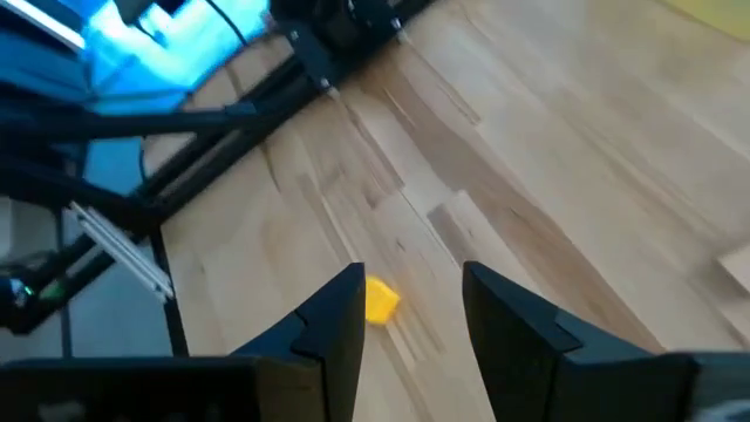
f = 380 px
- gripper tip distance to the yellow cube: 23.6 cm
